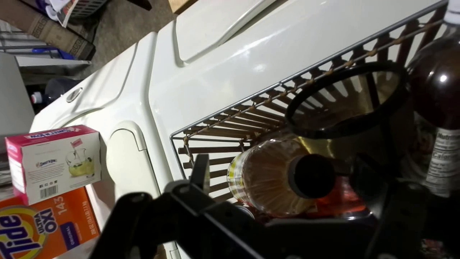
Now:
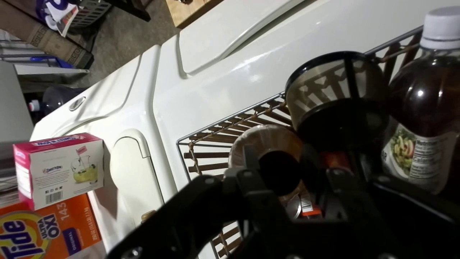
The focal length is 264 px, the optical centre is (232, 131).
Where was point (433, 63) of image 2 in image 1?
[459, 42]
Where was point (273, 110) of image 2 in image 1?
[273, 100]
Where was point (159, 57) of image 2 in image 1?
[155, 44]
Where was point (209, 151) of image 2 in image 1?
[205, 146]
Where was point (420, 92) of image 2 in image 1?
[443, 77]
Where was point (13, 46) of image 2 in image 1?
[14, 38]
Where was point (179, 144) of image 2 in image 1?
[173, 139]
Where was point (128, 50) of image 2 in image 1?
[130, 41]
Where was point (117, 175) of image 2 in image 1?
[114, 168]
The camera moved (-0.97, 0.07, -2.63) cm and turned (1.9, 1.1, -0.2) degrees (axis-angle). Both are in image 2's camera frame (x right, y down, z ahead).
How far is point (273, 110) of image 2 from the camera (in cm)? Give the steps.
Same point in image 1: (273, 100)
Lens distortion: small
Corrected for the turn = (273, 100) rotated by (-1.9, -1.1, 0.2) degrees = (268, 109)
Shift in x = 268 − 273 = -5 px, too small to triangulate
Depth ≈ 29.7 cm
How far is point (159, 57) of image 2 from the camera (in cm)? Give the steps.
Same point in image 1: (155, 44)
Lens distortion: small
Corrected for the turn = (155, 44) rotated by (-1.9, -1.1, 0.2) degrees = (151, 53)
Shift in x = 151 − 159 = -8 px, too small to triangulate
Depth ≈ 56.7 cm
